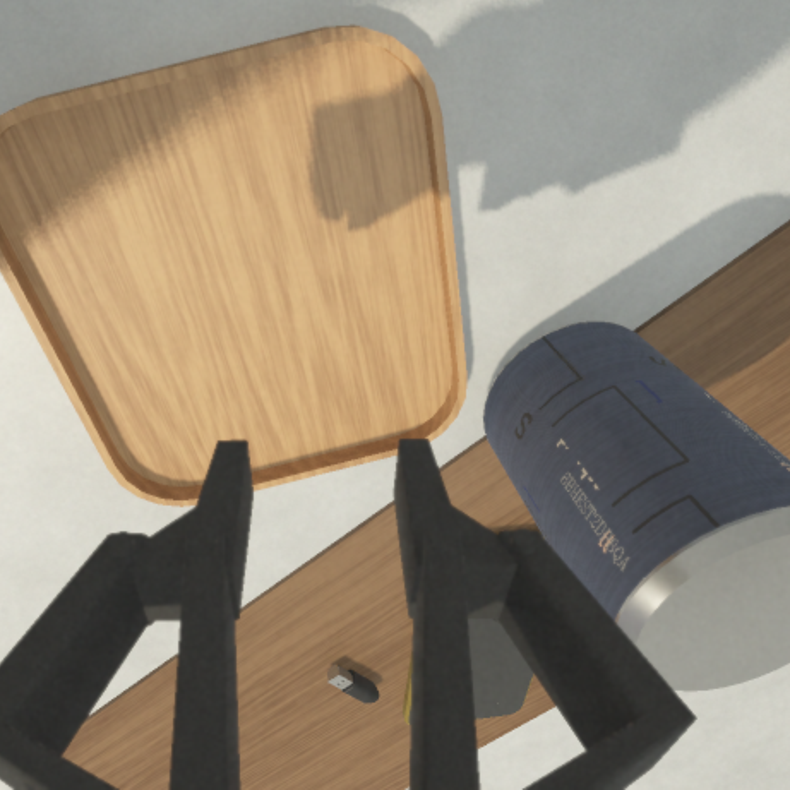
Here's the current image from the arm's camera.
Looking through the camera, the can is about 6.3 in away.
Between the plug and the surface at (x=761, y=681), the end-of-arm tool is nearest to the plug.
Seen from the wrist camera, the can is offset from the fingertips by 3.6 in to the right.
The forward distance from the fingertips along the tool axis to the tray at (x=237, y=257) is 3.5 in.
